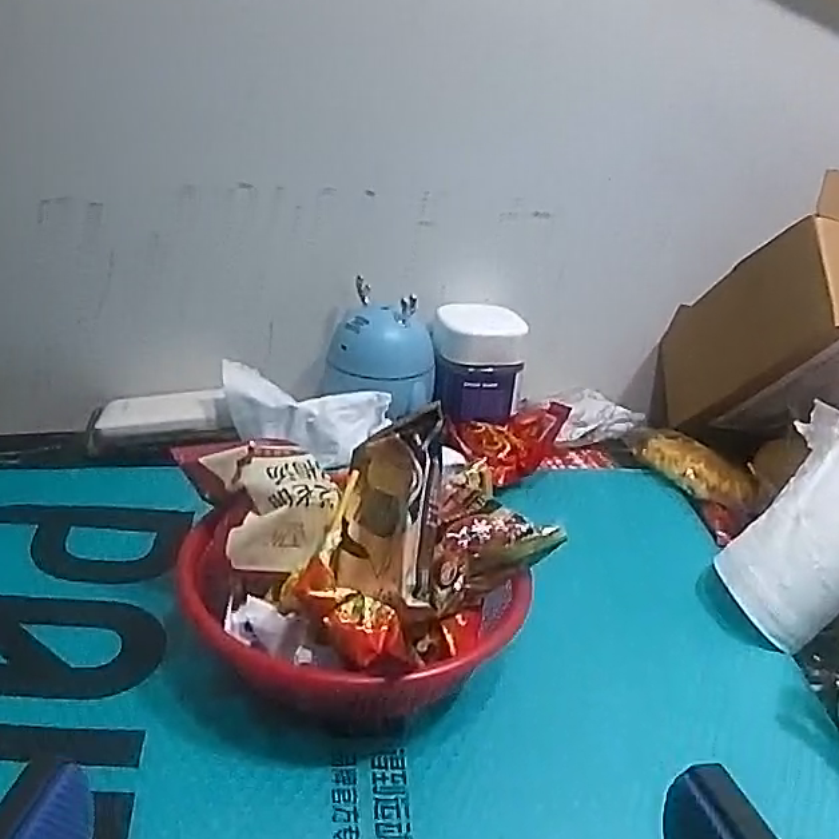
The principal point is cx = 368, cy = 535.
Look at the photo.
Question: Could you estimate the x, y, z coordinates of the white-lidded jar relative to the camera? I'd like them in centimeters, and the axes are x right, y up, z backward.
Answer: [8.0, 15.5, -60.0]

